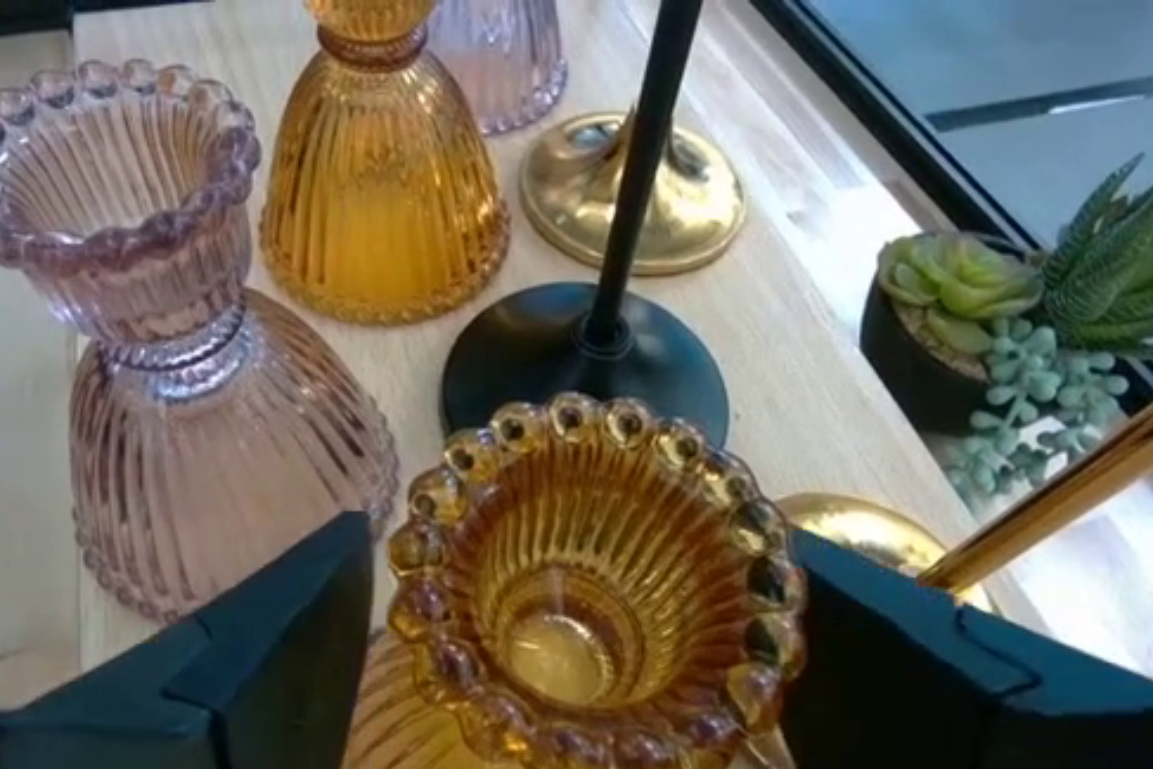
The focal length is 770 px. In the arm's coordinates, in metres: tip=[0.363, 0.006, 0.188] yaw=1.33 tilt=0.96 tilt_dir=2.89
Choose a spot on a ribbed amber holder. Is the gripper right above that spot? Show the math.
Ribbed amber holder: at (585, 658)
Where the gripper would land: (570, 551)
Offset right in the picture ≈ -0.001 m
Offset up in the picture ≈ -0.019 m
Picture right, in the arm's axes = (cos(yaw), sin(yaw)) = (cos(1.33), sin(1.33)) = (0.238, 0.971)
Picture up, in the arm's axes = (-sin(yaw), cos(yaw)) = (-0.971, 0.238)
Move = offset right * picture right + offset up * picture up = -0.001 * (0.238, 0.971) + (-0.019) * (-0.971, 0.238) = (0.018, -0.005) m
Goal = tip + move = (0.363, 0.006) + (0.018, -0.005) = (0.381, 0.001) m
Length of the move = sqrt(0.018^2 + (-0.005)^2) = 0.019 m
Lined up (within 0.02 m)? 0.019 < 0.02, so yes
